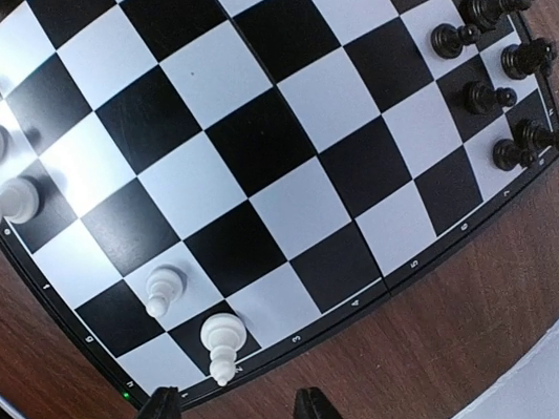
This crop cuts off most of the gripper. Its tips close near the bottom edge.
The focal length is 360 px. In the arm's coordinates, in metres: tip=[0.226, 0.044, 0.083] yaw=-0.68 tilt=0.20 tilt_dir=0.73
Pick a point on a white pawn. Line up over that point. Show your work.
White pawn: pixel (223, 338)
Spot straight below the gripper: (232, 316)
Error right in the picture ≈ -0.004 m
Error up in the picture ≈ -0.007 m
Picture right, in the arm's axes = (cos(yaw), sin(yaw)) = (cos(-0.68), sin(-0.68)) = (0.778, -0.629)
Picture up, in the arm's axes = (-sin(yaw), cos(yaw)) = (0.629, 0.778)
Move = error right * picture right + error up * picture up = -0.004 * (0.778, -0.629) + (-0.007) * (0.629, 0.778) = (-0.008, -0.003) m
Target = tip + move = (0.226, 0.044) + (-0.008, -0.003) = (0.218, 0.041) m
Length of the move = sqrt((-0.008)^2 + (-0.003)^2) = 0.009 m
Lined up to begin with (within 0.02 m)? 0.009 < 0.02, so yes
